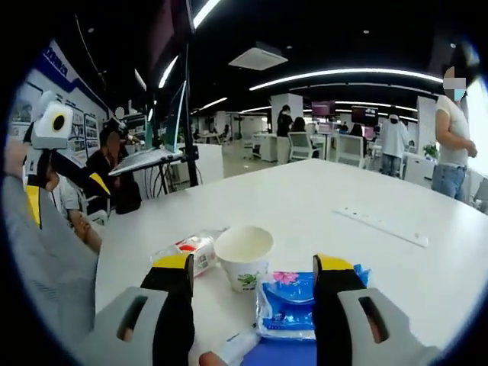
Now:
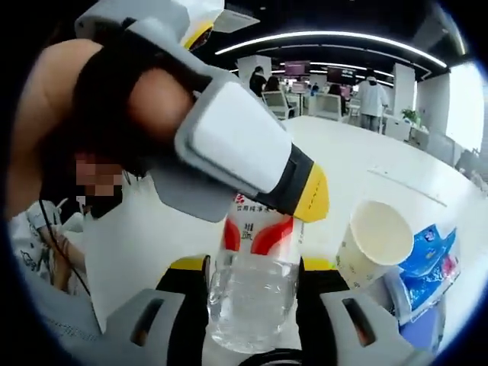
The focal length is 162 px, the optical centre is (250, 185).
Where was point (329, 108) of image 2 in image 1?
[350, 150]
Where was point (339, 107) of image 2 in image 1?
[361, 148]
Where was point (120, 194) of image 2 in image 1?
[139, 202]
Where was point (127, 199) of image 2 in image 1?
[143, 209]
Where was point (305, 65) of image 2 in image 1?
[330, 106]
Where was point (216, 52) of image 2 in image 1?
[250, 88]
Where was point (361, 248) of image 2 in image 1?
[217, 246]
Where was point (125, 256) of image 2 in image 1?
[130, 238]
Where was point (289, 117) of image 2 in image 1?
[312, 157]
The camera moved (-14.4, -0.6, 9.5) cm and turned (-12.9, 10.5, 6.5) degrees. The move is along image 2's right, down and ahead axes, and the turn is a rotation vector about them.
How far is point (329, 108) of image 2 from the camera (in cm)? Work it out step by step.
Match in image 1: (350, 150)
Lens distortion: too large to triangulate
Estimated depth ≈ 204.3 cm
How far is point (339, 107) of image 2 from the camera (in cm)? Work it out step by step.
Match in image 1: (361, 148)
Lens distortion: too large to triangulate
Estimated depth ≈ 188.8 cm
